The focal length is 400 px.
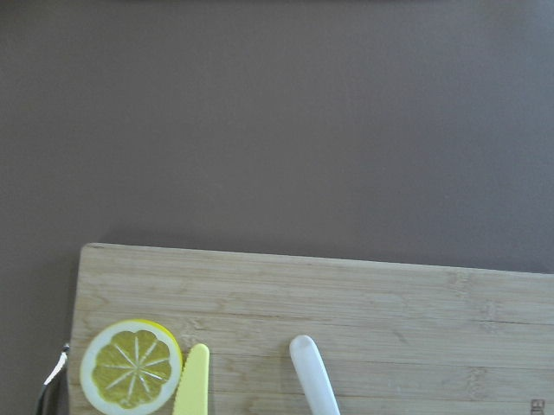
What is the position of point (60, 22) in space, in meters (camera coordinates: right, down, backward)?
(-0.145, -0.125, -0.268)

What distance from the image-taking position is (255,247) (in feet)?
0.893

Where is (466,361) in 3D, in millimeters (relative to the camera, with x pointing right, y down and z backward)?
(125, 101, -267)

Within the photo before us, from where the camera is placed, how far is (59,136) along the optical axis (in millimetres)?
263

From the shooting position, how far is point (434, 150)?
0.952ft

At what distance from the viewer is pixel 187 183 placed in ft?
0.886

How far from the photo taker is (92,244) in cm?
24.7

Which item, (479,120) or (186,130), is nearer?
(186,130)

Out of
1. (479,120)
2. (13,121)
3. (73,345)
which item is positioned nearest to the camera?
(73,345)

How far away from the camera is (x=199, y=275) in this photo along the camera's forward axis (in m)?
0.250

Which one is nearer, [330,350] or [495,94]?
[330,350]

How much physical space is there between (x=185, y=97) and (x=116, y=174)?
6.9cm

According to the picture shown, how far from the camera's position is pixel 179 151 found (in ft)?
0.888

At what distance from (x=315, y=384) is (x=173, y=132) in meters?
0.184

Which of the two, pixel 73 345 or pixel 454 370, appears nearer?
pixel 73 345

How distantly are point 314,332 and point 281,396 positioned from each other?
0.145ft

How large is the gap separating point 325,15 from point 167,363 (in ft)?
0.843

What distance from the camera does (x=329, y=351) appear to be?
257 mm

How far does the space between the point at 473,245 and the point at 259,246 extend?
153 mm

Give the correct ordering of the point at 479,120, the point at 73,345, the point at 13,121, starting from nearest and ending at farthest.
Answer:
the point at 73,345 → the point at 13,121 → the point at 479,120

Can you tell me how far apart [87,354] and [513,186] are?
0.308m

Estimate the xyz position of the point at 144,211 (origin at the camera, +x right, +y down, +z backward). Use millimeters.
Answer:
(-88, 1, -266)

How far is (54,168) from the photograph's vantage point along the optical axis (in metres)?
0.262
